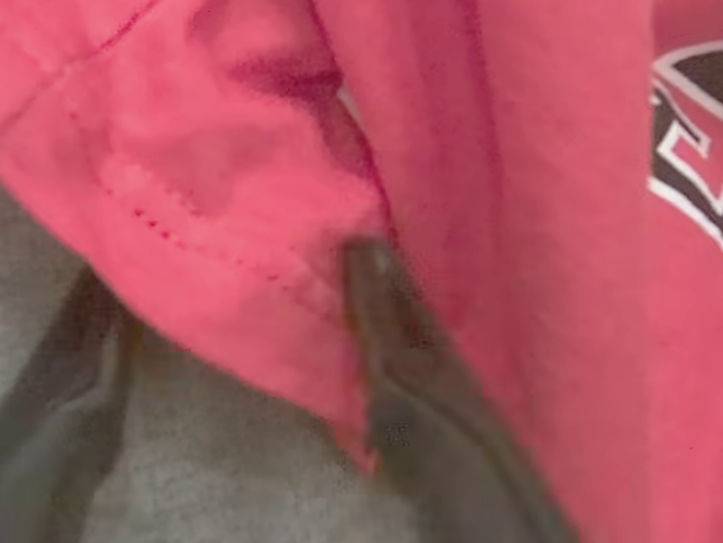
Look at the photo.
Input: 0.2 meters: is the surface at x=102, y=279 farther than that from the camera? (Y/N)
Output: N.
Input: The surface at x=335, y=475 vs the surface at x=61, y=200, which is nearer the lens?
Output: The surface at x=61, y=200.
Input: If I'm looking through this camera, how far away is the surface at x=694, y=251?
Output: Around 0.133 meters.
Input: For this image, determine the depth of the surface at x=203, y=163.
Output: Around 0.094 meters.
Input: Can you tell how far the surface at x=184, y=135 is from the camera?
Output: Around 0.091 meters.
